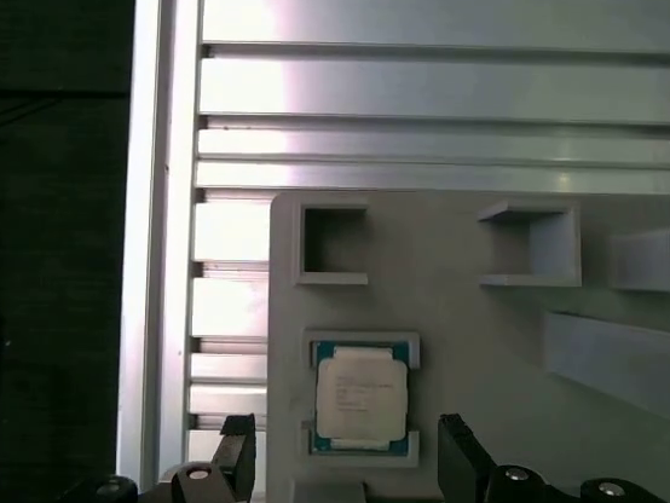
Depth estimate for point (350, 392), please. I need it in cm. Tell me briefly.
Point (350, 392) sits about 23 cm away.
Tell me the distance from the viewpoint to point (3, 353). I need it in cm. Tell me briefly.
Looks like 106 cm.
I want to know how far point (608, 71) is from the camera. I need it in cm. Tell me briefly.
The depth is 26 cm.
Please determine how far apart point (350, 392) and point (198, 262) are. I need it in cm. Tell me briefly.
Somewhere around 10 cm.
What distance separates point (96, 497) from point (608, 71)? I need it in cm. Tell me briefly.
Looks like 30 cm.
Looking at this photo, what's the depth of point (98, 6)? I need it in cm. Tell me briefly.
About 110 cm.
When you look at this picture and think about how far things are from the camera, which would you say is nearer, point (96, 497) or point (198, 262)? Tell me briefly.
Point (96, 497) is nearer.
